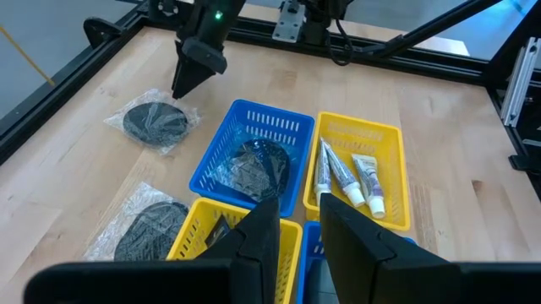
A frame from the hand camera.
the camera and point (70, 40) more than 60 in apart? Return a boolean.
True

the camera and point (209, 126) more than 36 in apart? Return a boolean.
False

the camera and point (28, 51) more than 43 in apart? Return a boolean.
True

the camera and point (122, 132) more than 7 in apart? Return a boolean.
True

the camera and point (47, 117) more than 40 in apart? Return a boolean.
False

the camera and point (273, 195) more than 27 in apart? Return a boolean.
False

